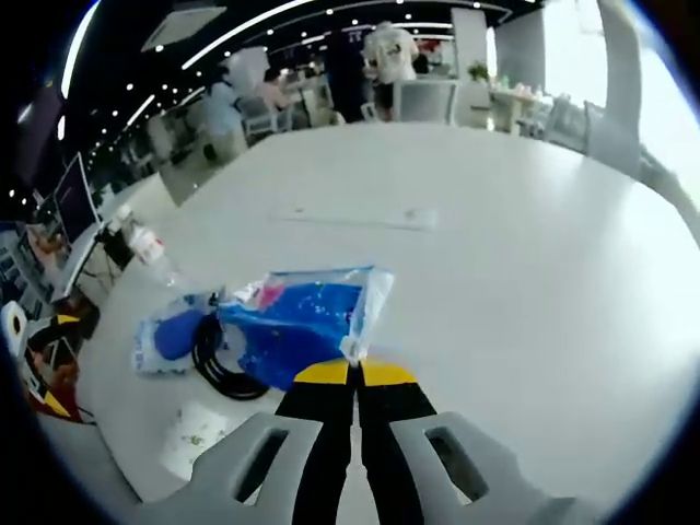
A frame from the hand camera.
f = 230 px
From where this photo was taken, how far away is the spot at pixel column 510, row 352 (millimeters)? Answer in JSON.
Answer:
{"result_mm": 182}
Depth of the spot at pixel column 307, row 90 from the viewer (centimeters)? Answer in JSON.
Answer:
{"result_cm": 281.2}
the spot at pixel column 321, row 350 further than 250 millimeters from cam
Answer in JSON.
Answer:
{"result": false}
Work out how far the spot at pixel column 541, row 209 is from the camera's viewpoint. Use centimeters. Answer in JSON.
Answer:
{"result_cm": 31.9}
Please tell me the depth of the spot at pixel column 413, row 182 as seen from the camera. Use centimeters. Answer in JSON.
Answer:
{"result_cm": 42.1}
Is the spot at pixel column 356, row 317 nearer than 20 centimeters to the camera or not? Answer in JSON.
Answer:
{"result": true}
